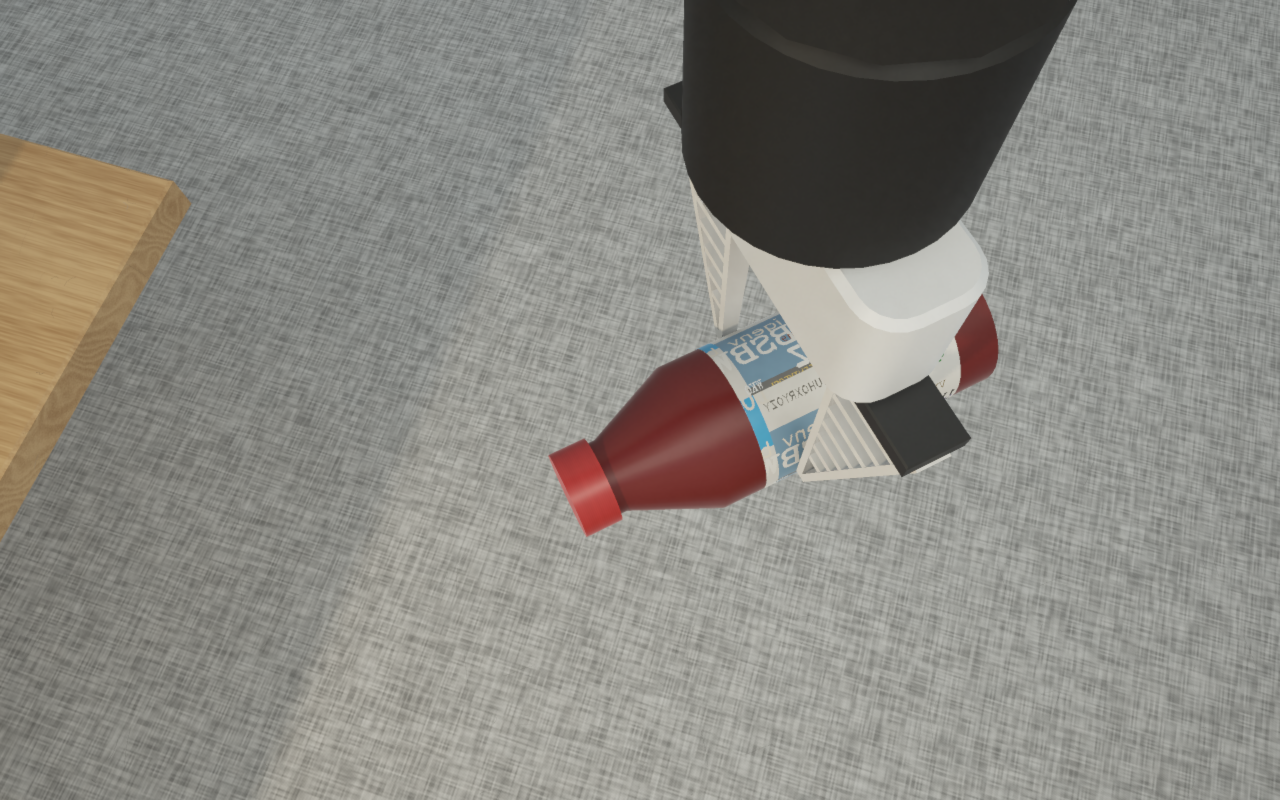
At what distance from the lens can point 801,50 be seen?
0.442 feet

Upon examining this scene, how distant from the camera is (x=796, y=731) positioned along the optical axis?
1054 mm

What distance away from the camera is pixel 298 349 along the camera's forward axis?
1230 mm

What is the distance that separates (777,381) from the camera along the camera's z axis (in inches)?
11.75

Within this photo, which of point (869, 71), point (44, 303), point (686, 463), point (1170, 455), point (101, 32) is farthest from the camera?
point (101, 32)

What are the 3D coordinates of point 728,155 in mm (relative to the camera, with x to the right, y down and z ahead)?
(16, -43, 166)

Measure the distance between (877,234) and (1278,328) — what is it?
1322mm

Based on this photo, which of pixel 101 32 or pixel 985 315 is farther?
pixel 101 32

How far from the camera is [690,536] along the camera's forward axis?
1.136 meters

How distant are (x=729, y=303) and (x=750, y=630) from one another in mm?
848

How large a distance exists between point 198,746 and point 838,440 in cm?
103.3

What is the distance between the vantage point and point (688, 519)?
1.143 meters

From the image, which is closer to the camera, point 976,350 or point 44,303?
point 976,350

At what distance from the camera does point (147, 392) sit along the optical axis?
47.63 inches

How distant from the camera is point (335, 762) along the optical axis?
3.431ft

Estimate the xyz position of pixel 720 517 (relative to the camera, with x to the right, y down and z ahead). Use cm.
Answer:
(9.7, 14.2, 114.4)

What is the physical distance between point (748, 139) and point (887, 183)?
24 mm

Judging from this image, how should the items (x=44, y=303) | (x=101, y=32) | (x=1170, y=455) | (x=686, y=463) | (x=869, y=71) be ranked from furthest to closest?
1. (x=101, y=32)
2. (x=1170, y=455)
3. (x=44, y=303)
4. (x=686, y=463)
5. (x=869, y=71)

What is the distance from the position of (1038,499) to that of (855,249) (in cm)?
108.1

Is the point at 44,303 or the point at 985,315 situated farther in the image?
the point at 44,303

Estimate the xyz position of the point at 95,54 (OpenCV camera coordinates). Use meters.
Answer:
(-0.812, -0.515, 1.410)

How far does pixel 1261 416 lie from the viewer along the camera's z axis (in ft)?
3.890

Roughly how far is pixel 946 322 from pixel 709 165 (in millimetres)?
56
